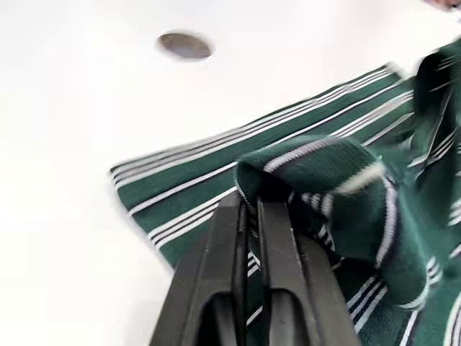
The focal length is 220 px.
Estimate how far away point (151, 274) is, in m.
0.12
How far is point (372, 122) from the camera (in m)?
0.23
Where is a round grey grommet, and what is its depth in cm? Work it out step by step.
Location: (186, 45)
Endpoints: (157, 43), (212, 48)
Apparent size = sqrt((212 - 157)**2 + (48 - 43)**2) = 55 px
True size ~ 6.0 cm
Depth = focal length * true size / apparent size = 220 * 6.0 / 55 = 24.0 cm
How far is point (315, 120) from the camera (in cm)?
21.4
